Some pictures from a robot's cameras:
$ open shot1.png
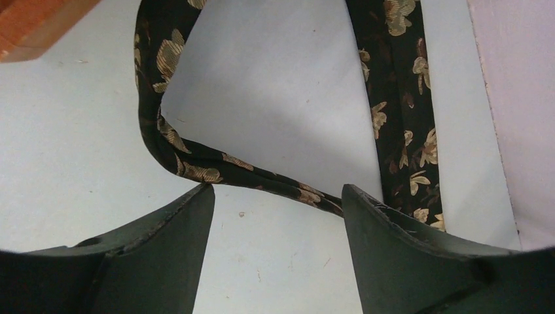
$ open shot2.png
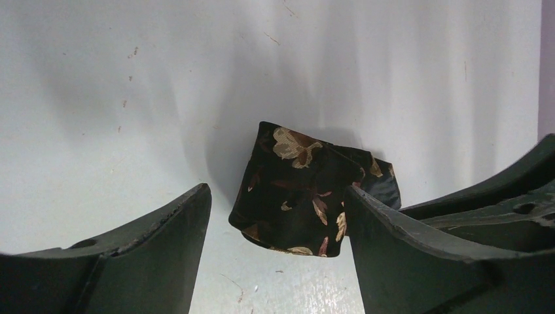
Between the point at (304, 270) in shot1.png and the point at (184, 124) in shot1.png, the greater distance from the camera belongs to the point at (304, 270) in shot1.png.
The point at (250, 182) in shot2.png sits 16.1 centimetres from the camera.
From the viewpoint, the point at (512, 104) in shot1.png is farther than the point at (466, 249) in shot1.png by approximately 23.3 centimetres.
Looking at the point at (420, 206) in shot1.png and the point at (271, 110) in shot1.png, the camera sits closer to the point at (271, 110) in shot1.png.
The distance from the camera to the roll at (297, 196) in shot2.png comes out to 16.0 centimetres.
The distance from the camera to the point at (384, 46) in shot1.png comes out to 19.0 centimetres.
